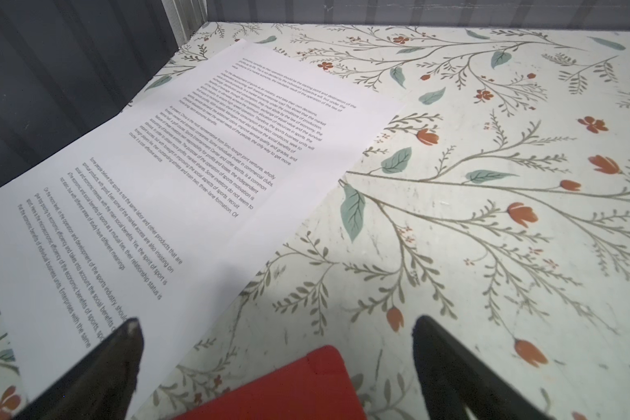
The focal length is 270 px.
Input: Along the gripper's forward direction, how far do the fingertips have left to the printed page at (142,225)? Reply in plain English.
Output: For the fingertips to be even with the printed page at (142,225), the arm must advance 0.092 metres.
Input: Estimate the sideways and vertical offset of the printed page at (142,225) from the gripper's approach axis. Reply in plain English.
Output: The sideways and vertical offset from the gripper's axis to the printed page at (142,225) is 0.090 metres left and 0.024 metres down.
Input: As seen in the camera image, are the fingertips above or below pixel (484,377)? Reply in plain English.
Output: The fingertips appear above pixel (484,377) in the camera image.
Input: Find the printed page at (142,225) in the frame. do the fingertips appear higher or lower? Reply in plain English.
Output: In the frame, the fingertips appear lower than the printed page at (142,225).
